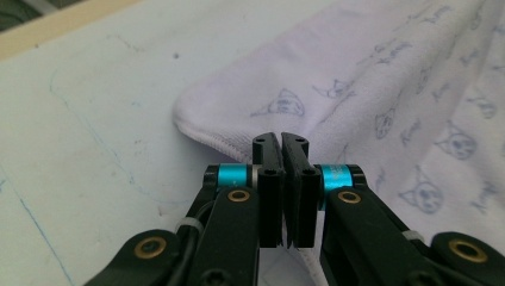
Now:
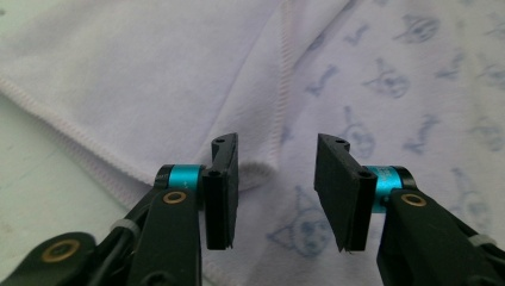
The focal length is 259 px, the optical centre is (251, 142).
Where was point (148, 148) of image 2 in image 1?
hidden
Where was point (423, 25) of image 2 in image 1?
out of view
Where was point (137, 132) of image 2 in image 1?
hidden
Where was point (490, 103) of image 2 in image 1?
out of view
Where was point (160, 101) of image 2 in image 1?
hidden
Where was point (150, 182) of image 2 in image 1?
hidden
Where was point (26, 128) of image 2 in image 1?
[201, 158]
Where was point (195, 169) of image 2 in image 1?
on the gripper
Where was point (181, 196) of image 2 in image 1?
on the gripper
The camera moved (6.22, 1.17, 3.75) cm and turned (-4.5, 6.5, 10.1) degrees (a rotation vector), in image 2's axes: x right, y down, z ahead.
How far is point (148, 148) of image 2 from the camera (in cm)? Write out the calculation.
Match in image 1: hidden, so can't triangulate
Estimated depth ~ 11.3 cm
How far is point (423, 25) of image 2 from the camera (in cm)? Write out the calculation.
Match in image 1: out of view, so can't triangulate
Estimated depth ~ 18.1 cm
